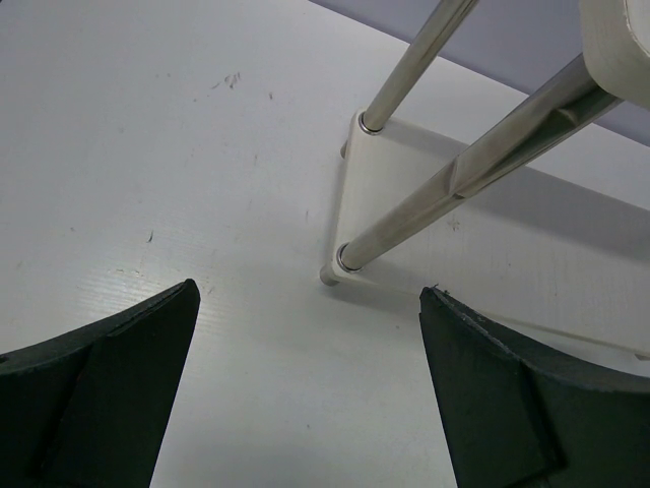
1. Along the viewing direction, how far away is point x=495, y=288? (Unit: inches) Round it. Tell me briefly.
Around 17 inches.
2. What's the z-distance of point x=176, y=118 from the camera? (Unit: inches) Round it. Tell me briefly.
It's roughly 17 inches from the lens.
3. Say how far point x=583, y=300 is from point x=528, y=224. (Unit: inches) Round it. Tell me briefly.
It comes to 4 inches.
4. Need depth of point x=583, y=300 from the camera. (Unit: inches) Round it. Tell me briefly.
18 inches or so.
